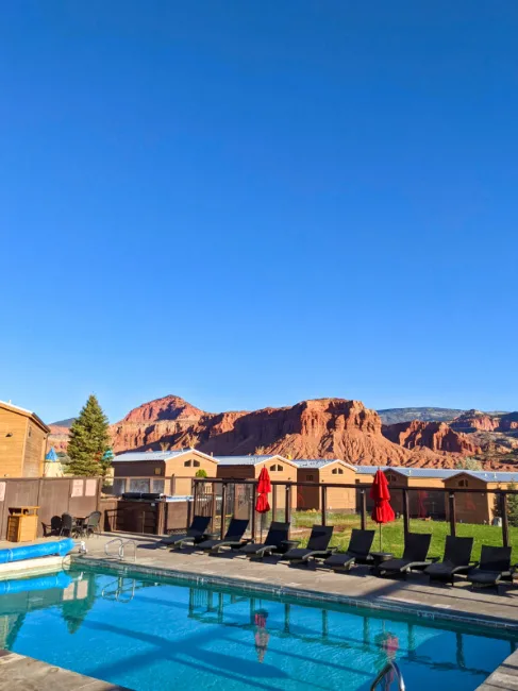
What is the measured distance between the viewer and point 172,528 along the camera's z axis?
18469 mm

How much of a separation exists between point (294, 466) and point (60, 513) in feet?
101

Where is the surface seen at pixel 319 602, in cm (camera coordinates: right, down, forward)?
(109, 461, 971)

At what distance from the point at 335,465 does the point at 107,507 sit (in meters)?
30.2

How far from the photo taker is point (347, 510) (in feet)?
145

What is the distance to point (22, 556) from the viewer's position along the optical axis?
13.0 meters

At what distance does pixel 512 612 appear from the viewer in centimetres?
838

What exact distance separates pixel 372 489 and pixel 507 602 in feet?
12.1

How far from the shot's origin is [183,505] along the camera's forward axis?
19.0 metres

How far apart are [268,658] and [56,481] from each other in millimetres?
12108

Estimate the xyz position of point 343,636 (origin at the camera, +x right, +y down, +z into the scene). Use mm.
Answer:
(1320, 4570, 8500)

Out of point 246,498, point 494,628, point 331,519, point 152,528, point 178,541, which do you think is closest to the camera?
point 494,628

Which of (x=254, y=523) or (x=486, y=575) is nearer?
(x=486, y=575)

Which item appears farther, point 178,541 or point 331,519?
point 331,519

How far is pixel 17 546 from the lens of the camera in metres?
13.8

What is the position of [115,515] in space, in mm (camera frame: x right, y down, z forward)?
(-5042, 5957, 19000)

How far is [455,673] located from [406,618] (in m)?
1.79

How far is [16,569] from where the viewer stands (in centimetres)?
1257

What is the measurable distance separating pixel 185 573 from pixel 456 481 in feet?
112

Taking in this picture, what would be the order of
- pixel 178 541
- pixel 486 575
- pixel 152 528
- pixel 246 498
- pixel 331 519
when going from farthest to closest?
pixel 331 519 → pixel 246 498 → pixel 152 528 → pixel 178 541 → pixel 486 575

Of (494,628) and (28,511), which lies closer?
(494,628)

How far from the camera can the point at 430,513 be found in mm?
42625

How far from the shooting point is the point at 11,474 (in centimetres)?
2539
